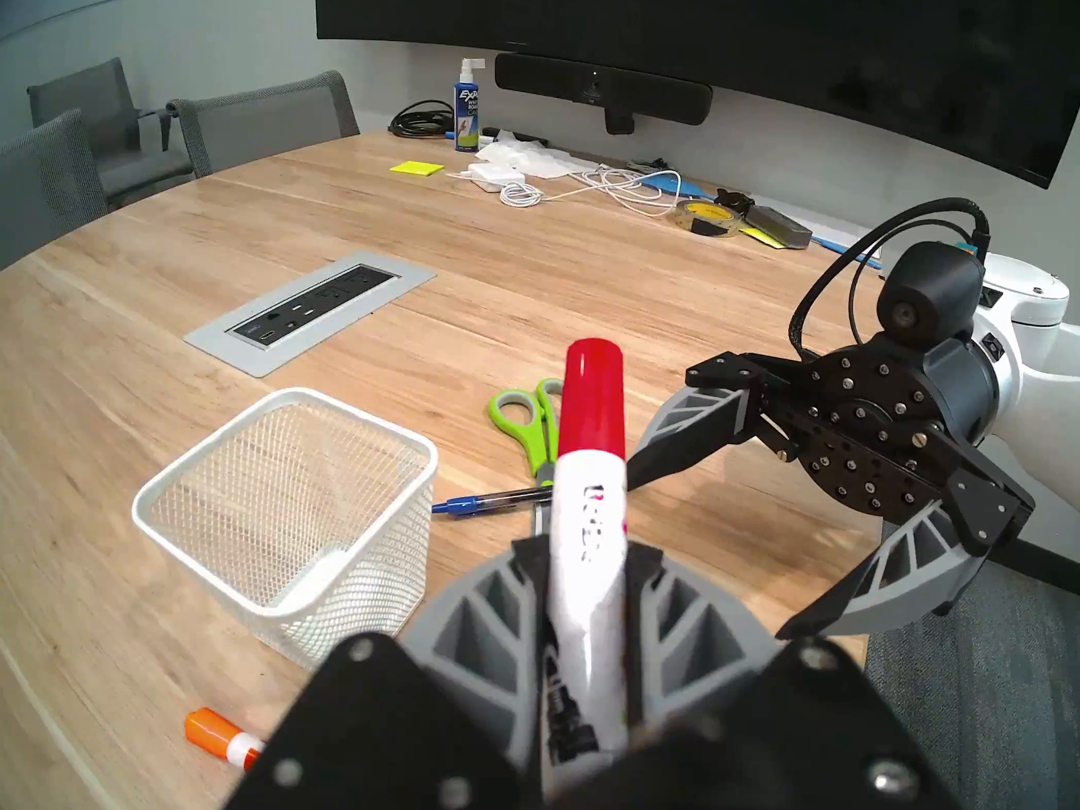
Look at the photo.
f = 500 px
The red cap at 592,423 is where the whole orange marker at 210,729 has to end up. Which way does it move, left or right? right
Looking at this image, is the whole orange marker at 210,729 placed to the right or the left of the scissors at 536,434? left
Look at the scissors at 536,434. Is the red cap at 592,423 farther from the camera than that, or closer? closer
